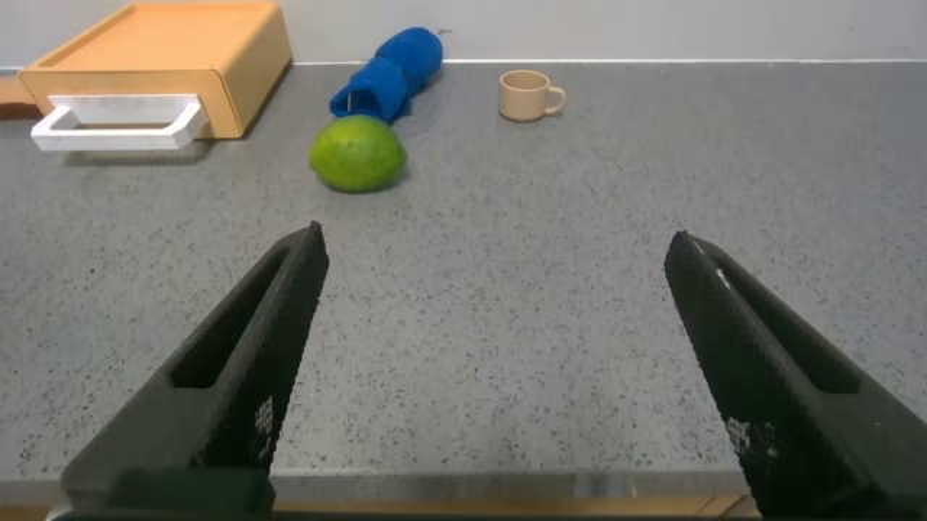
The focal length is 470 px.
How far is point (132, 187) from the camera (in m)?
0.446
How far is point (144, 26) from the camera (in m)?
0.551
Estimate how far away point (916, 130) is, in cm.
50.1
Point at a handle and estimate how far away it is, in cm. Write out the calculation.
Pixel: (110, 109)
Edge pixels: (39, 122), (207, 122)
Size in pixels = 207 - 39 = 168 px
Physical size ≈ 15.4 cm
Distance from the camera = focal length × physical size / size in pixels = 470 × 15.4 / 168 = 43.1 cm
